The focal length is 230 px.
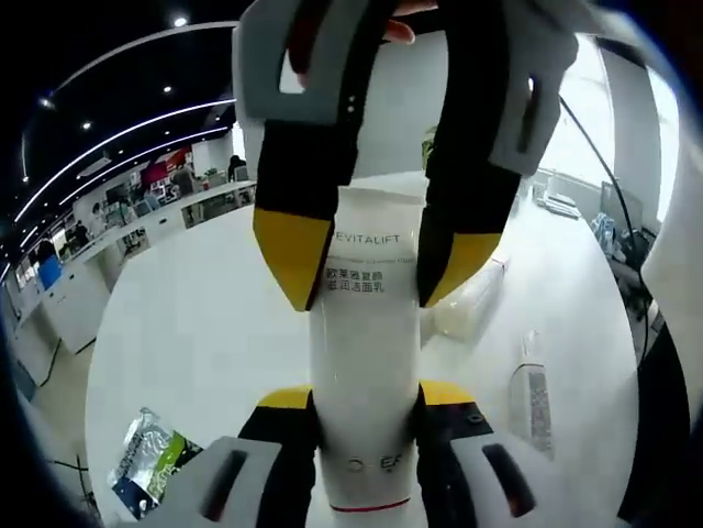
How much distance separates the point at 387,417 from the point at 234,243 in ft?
1.712

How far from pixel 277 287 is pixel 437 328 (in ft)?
0.709

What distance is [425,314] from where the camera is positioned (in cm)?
22.3

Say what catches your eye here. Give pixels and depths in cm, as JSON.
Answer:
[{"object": "white worktop", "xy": [176, 330], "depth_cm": 23.2}]

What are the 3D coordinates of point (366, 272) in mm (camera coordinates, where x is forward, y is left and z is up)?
(88, -2, 3)

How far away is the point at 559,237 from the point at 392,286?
2.016 ft

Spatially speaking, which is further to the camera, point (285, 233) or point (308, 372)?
point (308, 372)

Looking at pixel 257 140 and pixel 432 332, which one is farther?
pixel 257 140

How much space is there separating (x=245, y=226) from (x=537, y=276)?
69.7 cm

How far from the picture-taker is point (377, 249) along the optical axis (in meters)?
0.092

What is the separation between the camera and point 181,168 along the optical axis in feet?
8.938

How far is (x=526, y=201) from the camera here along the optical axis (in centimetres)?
76.0

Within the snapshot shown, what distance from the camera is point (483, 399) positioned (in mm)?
148

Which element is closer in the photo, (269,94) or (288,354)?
(269,94)

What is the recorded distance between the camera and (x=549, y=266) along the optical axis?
1.016ft

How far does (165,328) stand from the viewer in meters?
0.234

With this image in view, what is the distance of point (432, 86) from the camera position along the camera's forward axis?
71.34 inches

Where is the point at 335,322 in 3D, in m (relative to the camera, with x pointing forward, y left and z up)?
(0.085, 0.010, -0.016)
